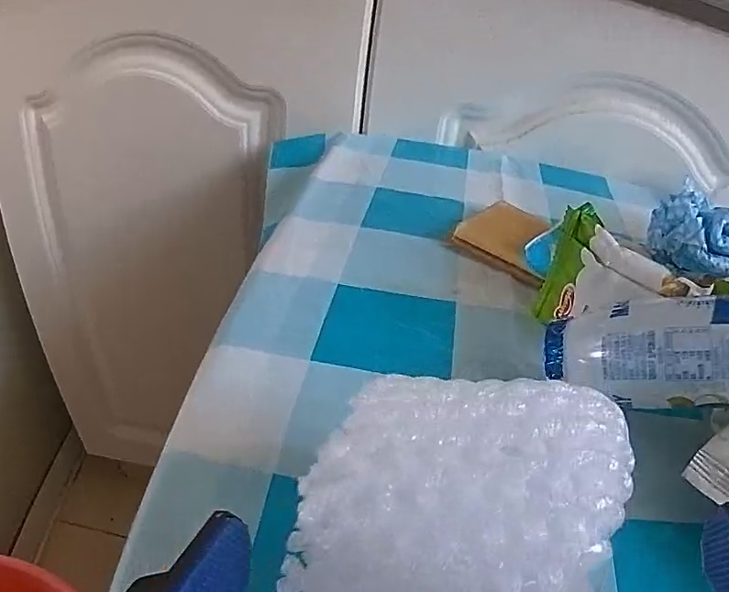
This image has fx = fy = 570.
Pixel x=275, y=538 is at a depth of 157 mm.
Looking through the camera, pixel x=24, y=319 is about 697 mm away.
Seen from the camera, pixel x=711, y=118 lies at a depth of 377 mm.
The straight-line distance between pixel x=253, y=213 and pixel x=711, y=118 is 395 mm.
